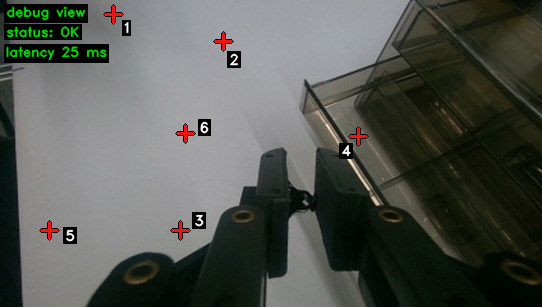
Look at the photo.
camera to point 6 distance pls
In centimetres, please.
Close to 22.3 cm.

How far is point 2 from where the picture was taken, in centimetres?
27.9 cm from the camera.

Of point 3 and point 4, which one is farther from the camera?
Point 4 is the farther one.

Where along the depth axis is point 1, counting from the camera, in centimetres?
It's about 28.0 cm away.

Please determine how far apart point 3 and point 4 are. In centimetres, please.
I'd say 16.0 cm.

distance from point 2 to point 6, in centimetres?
Approximately 11.4 cm.

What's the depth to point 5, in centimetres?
Roughly 17.6 cm from the viewpoint.

